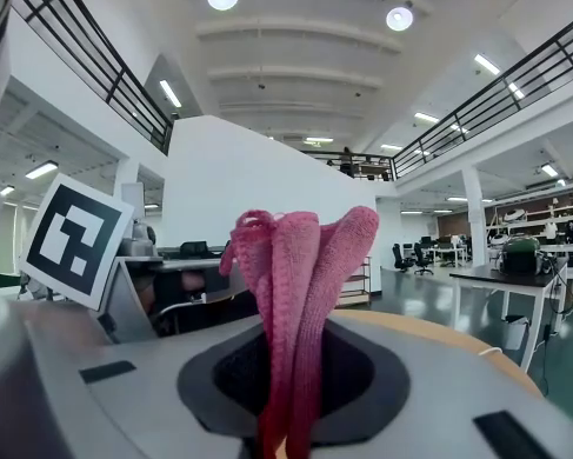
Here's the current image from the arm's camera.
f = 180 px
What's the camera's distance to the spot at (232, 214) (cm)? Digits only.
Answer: 253.5
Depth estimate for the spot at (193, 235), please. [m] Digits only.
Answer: 2.427
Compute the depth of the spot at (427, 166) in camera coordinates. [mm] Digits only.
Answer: 3215
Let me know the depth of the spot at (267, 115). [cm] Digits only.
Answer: 581.4
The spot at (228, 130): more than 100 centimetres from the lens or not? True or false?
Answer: True
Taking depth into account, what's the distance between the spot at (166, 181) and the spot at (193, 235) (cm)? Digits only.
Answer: 95.3
